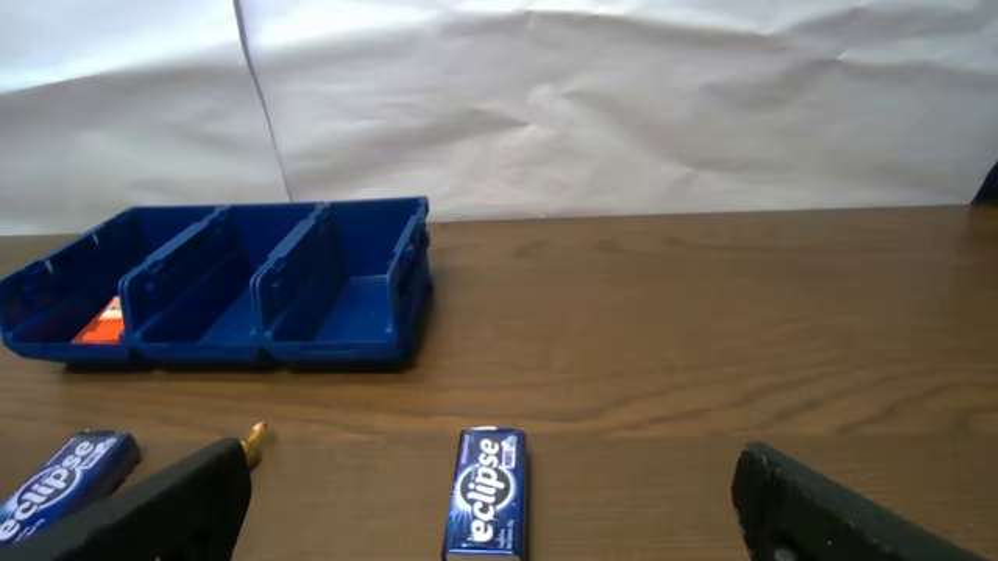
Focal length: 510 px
The gap from the gripper tips to the blue pack located at (x=487, y=519) is around 169 millimeters.
